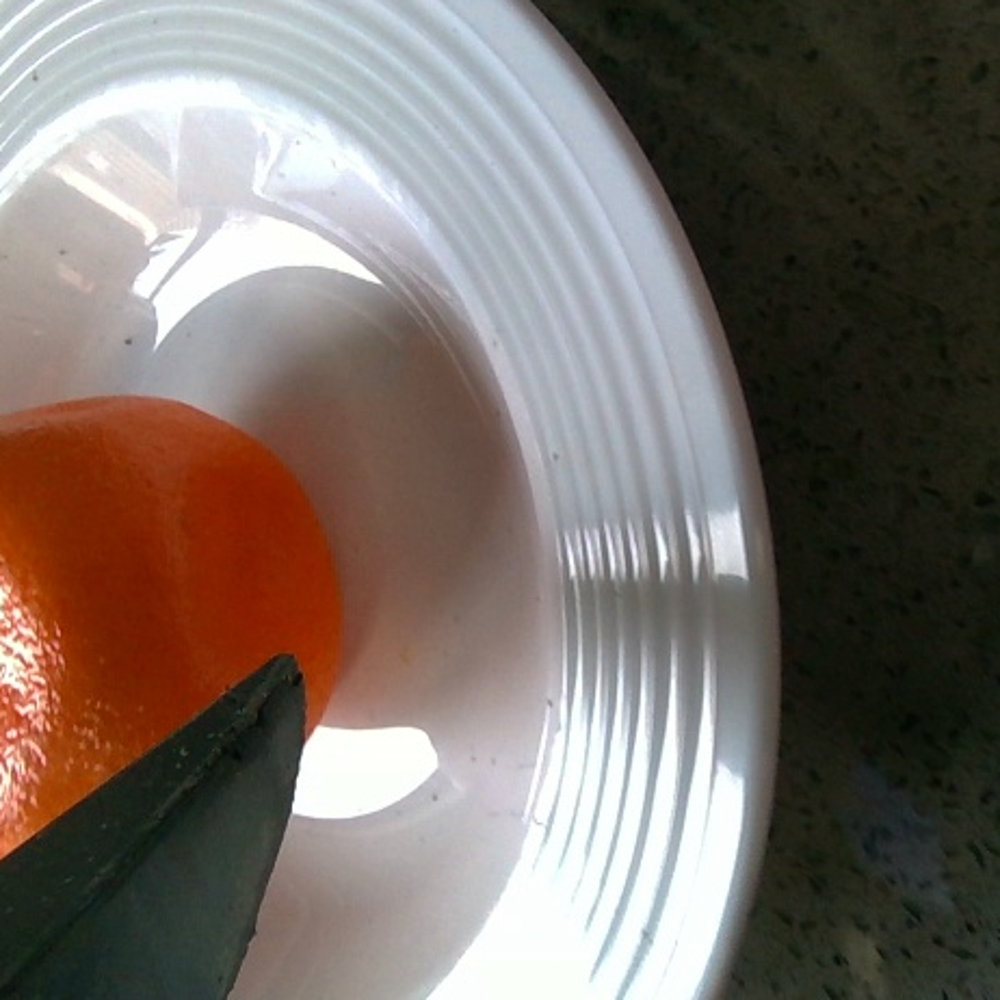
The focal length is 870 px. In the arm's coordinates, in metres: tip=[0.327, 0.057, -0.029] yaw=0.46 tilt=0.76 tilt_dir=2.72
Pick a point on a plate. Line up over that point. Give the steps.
Plate: at (327, 204)
Going straight down, the gripper lands at: (659, 684)
Offset right in the image ≈ -0.061 m
Offset up in the image ≈ 0.068 m
Image right, in the arm's axes = (cos(yaw), sin(yaw)) = (cos(0.46), sin(0.46)) = (0.896, 0.444)
Image up, in the arm's axes = (-sin(yaw), cos(yaw)) = (-0.444, 0.896)
Move = offset right × image right + offset up × image up = -0.061 × (0.896, 0.444) + 0.068 × (-0.444, 0.896) = (-0.085, 0.034) m
Target = tip + move = (0.327, 0.057) + (-0.085, 0.034) = (0.242, 0.091) m
Distance to move = √((-0.085)² + 0.034²) = 0.092 m
Lined up before the move (within 0.02 m)? 0.092 ≥ 0.02, so no
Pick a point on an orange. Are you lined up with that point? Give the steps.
Orange: at (111, 557)
Going straight down, the gripper lands at: (659, 684)
Offset right in the image ≈ -0.069 m
Offset up in the image ≈ 0.013 m
Image right, in the arm's axes = (cos(yaw), sin(yaw)) = (cos(0.46), sin(0.46)) = (0.896, 0.444)
Image up, in the arm's axes = (-sin(yaw), cos(yaw)) = (-0.444, 0.896)
Move = offset right × image right + offset up × image up = -0.069 × (0.896, 0.444) + 0.013 × (-0.444, 0.896) = (-0.068, -0.019) m
Target = tip + move = (0.327, 0.057) + (-0.068, -0.019) = (0.259, 0.038) m
Distance to move = √((-0.068)² + (-0.019)²) = 0.071 m
Lined up (within 0.02 m)? 0.071 ≥ 0.02, so no
